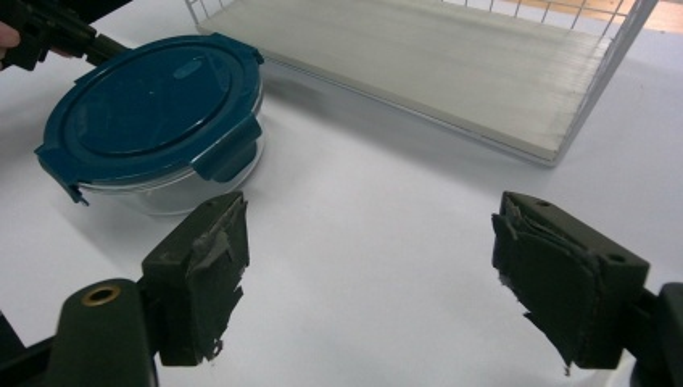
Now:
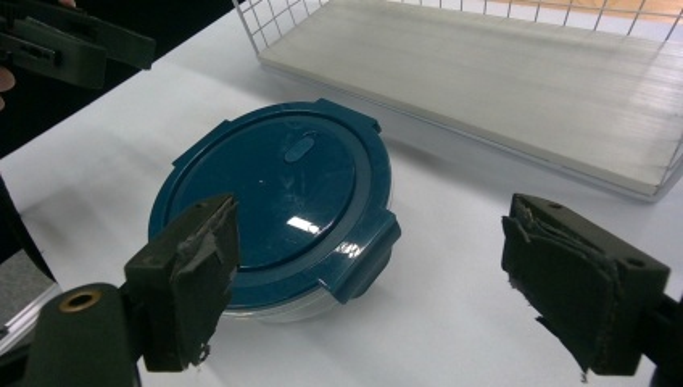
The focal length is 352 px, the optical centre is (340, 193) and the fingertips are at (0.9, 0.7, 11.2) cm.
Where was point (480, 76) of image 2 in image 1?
[413, 53]
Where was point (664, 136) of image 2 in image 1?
[564, 109]
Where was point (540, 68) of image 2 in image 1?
[466, 48]
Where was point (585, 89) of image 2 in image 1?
[504, 68]
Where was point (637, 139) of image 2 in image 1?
[542, 112]
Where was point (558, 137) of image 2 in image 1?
[479, 110]
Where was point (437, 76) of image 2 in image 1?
[373, 52]
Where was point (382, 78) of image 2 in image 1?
[320, 51]
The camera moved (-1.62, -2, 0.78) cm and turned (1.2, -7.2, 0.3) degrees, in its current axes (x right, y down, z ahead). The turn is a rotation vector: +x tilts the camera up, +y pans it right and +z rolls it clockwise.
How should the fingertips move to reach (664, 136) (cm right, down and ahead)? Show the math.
Same point in image 1: (564, 109)
Lens distortion: small
With the camera's turn undone = (564, 109) rotated by (-1.2, 7.2, -0.3) degrees = (630, 108)
Disparity in x = 630 - 664 = -34 px
Pixels from centre = 630 - 340 = 290 px
Depth = (focal length * move right - pixels from centre * move ahead) / disparity = (352 * (-1.62) - 290 * 0.78) / (-34) = (-570.24 - 226.2) / (-34) = -796.44 / (-34) = 23.4 cm
Right of the camera ≈ 21.8 cm
Down from the camera ≈ -3.8 cm
Offset = (right, down, depth) - fingertips = (21.8, -3.8, 23.4) - (0.9, 0.7, 11.2) = (20.9, -4.5, 12.2) cm
Is that point where the fingertips would close? no
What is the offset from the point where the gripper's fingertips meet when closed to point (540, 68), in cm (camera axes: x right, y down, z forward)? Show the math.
Same point in image 1: (466, 48)
Lens distortion: small
With the camera's turn undone = (466, 48) rotated by (-1.2, 7.2, -0.3) degrees = (516, 48)
Disparity in x = 516 - 540 = -24 px
Pixels from centre = 516 - 340 = 176 px
Depth = (focal length * move right - pixels from centre * move ahead) / disparity = (352 * (-1.62) - 176 * 0.78) / (-24) = (-570.24 - 137.28) / (-24) = -707.52 / (-24) = 29.5 cm
Right of the camera ≈ 16.9 cm
Down from the camera ≈ -10.6 cm
Offset = (right, down, depth) - fingertips = (16.9, -10.6, 29.5) - (0.9, 0.7, 11.2) = (16.0, -11.3, 18.3) cm
Is that point where the fingertips would close? no
